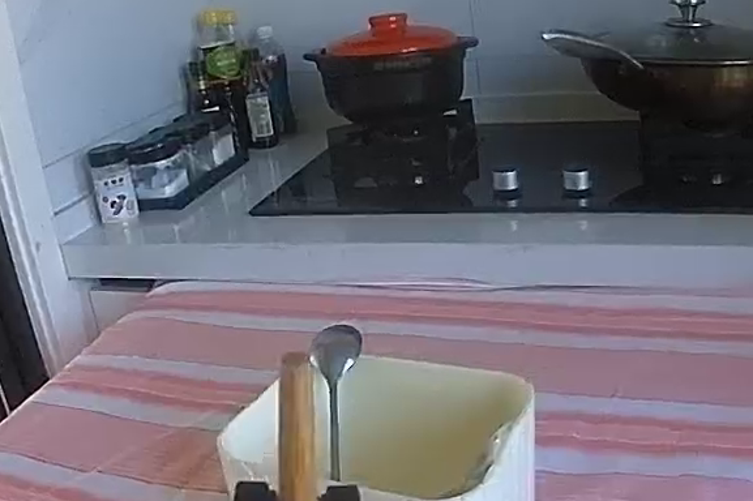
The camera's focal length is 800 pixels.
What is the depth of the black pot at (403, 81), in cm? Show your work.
True span: about 20.4 cm
Edge pixels: (319, 74), (464, 57)
Apparent span = sqrt((464 - 319)^2 + (74 - 57)^2) = 146 px
Depth = focal length * true span / apparent span = 800 * 20.4 / 146 = 111.8 cm
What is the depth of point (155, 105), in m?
1.283
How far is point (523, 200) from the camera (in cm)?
93.7
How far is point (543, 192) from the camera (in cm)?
95.6
